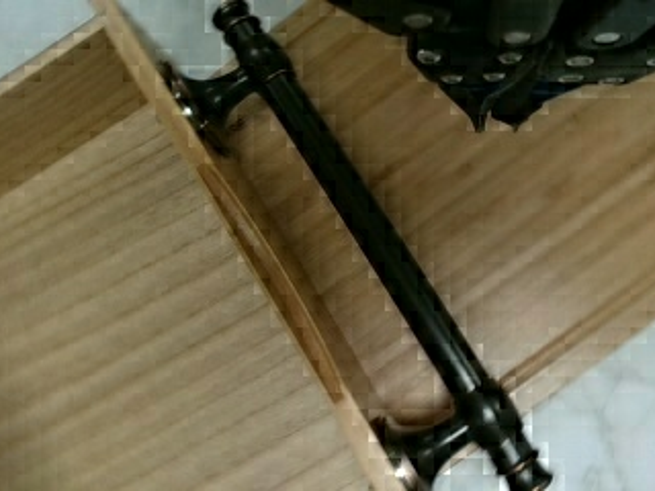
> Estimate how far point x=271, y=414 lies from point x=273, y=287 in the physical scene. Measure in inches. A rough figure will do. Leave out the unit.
4
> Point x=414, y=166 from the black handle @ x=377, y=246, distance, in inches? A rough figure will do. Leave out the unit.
3
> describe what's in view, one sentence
A black bar-style handle is fixed to the thin raised edge of a flat wooden piece, with part of a dark gripper showing at the top.
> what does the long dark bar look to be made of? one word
Metal
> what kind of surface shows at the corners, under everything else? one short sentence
It's a pale, marble-look surface.
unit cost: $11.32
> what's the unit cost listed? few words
$11.32 per unit
